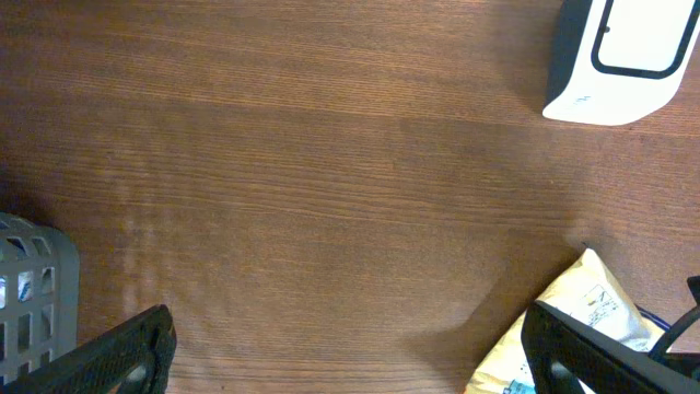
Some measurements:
In the gripper's frame, what is the left/right and up/down move toward the white scanner @ <626, 38>?
Answer: Right 0.223 m; up 0.063 m.
Robot, how far forward along the gripper's pointing direction is the grey basket @ <39, 263> from your fingertips?
Answer: Approximately 0.164 m.
In order to align with the grey basket @ <39, 263>, should the arm translate left or right?
Answer: Left.
how far in front of the tool tip is the white scanner @ <626, 38>, along the approach
Answer: Approximately 0.243 m.
